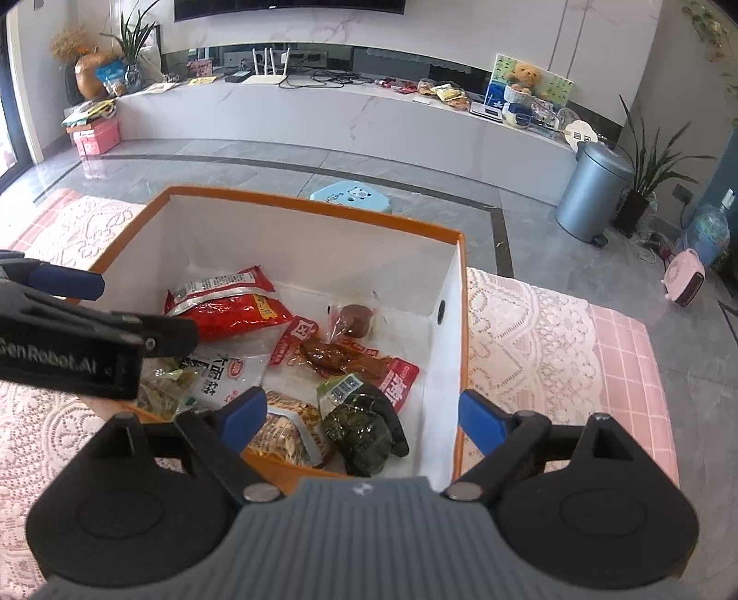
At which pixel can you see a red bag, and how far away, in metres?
(225, 309), 0.278 metres

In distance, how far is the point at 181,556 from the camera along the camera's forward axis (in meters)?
0.038

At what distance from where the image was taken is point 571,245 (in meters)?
1.207

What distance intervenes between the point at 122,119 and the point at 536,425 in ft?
7.526

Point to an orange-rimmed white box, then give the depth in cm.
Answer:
(318,210), 28.4 cm

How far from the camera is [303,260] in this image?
12.84 inches

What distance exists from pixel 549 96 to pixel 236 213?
5.181 feet

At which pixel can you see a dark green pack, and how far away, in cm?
[365,426], 24.2 cm

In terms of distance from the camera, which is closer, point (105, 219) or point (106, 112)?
point (105, 219)

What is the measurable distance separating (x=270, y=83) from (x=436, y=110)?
739mm

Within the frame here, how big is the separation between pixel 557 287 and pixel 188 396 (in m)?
1.124

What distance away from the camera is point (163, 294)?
32.3 cm

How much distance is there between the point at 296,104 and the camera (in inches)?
51.84

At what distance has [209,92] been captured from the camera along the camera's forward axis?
4.263 feet

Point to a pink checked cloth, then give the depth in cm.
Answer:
[631,369], 34.4 cm

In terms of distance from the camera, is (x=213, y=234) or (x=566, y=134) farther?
(x=566, y=134)

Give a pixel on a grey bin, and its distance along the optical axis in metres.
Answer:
(590,191), 1.103 metres

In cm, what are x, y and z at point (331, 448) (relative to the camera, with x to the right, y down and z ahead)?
(-2.6, 10.2, 24.3)

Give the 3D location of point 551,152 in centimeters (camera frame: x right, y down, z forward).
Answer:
(78.3, -66.5, 119.7)

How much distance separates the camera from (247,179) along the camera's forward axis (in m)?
1.272

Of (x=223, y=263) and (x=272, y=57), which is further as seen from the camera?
(x=272, y=57)

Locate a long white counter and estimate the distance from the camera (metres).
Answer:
(322,111), 1.329 metres

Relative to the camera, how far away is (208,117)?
1405mm
